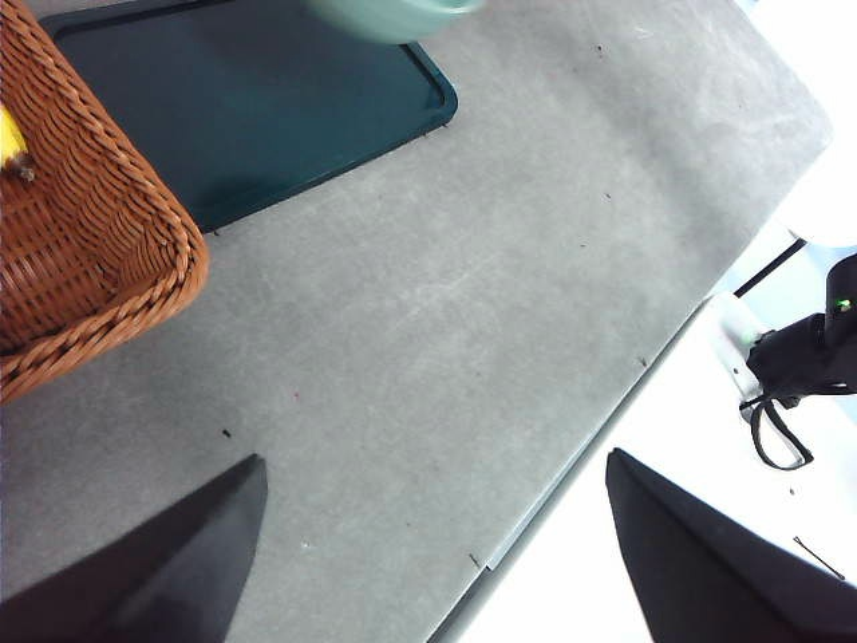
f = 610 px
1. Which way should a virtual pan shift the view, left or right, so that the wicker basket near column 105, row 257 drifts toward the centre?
left
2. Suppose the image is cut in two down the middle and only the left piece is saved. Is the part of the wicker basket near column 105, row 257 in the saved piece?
yes
